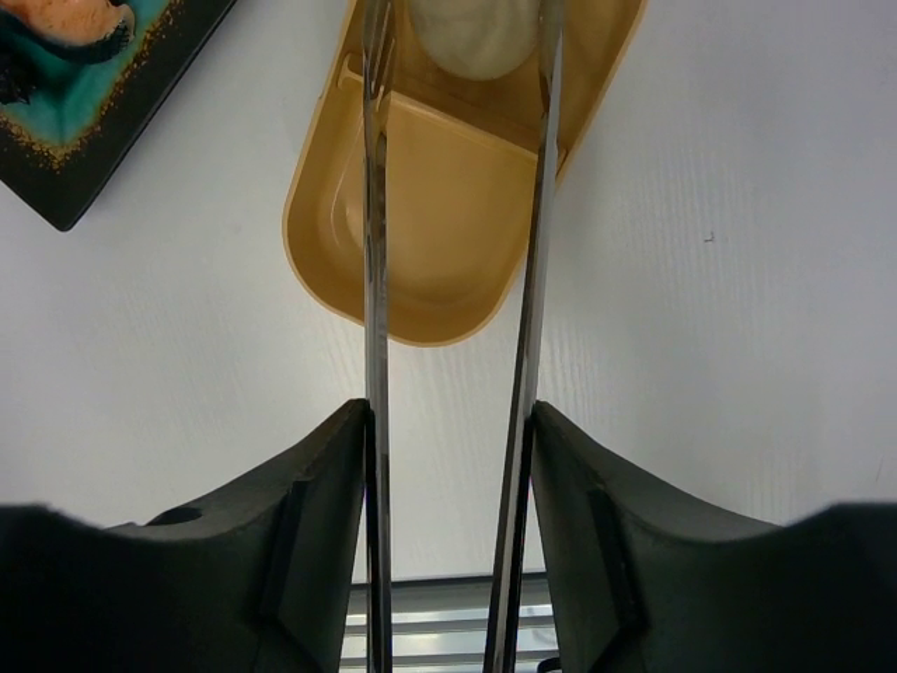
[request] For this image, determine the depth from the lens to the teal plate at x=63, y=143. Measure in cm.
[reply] About 26.4 centimeters.
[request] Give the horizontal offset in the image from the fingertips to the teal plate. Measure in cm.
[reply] 18.8 centimeters to the left.
